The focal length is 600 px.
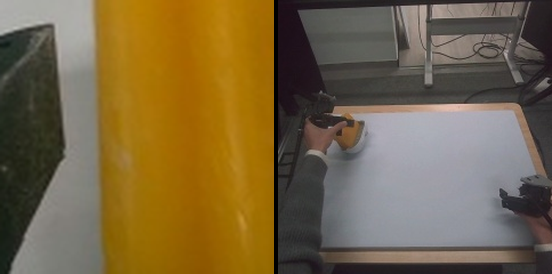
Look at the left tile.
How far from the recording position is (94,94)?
8.01 inches

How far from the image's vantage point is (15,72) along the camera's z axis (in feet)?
0.303

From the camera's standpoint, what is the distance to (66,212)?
19.7 cm

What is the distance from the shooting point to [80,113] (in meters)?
0.203

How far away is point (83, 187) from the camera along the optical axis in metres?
0.199

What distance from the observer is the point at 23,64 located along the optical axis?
0.312 ft

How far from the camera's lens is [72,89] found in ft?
0.671

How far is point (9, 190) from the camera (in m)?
0.091

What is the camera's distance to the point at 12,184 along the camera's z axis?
9.3 centimetres
